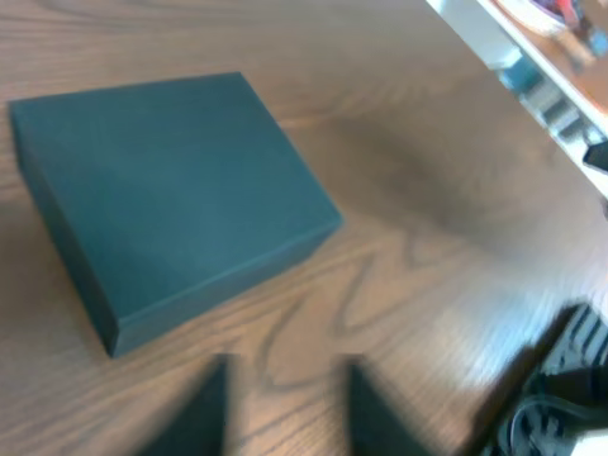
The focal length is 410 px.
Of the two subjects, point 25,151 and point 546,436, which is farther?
point 546,436

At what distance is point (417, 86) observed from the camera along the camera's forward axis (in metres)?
0.714

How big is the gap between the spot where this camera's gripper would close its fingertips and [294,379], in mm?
277

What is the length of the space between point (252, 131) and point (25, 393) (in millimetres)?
261

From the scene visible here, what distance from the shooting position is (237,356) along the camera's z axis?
342 millimetres

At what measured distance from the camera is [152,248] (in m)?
0.267

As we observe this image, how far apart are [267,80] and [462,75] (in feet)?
1.535

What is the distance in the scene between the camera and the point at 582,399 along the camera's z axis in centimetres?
39.9

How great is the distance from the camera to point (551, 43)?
113.1 cm

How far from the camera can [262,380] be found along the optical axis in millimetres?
342

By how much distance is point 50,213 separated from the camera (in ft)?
0.948

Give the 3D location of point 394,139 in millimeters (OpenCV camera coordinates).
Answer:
(130, -128, 604)

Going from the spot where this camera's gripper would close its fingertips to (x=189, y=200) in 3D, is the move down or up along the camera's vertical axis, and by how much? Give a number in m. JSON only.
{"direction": "up", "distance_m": 0.054}

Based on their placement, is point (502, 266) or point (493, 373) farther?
point (502, 266)

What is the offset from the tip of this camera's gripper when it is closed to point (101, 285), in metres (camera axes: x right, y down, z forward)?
(-0.116, 0.001, 0.145)

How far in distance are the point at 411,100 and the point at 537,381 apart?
0.446 meters

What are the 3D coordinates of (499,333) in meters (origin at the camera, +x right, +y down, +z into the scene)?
(0.233, 0.126, 0.500)

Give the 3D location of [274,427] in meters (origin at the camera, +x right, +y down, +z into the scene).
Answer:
(-0.024, 0.160, 0.328)

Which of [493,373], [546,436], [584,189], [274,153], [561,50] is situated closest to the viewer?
[274,153]

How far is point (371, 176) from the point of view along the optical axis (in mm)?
539

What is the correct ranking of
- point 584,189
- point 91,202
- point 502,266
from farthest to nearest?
point 584,189 > point 502,266 > point 91,202

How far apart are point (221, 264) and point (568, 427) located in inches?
15.34

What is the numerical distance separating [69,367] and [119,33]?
0.376 m

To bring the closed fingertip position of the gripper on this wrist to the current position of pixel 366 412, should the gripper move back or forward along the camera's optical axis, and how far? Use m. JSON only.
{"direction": "back", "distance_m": 0.022}

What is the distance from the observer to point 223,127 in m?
0.349

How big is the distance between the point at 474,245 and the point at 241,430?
1.294 ft

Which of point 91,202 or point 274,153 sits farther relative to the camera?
point 274,153
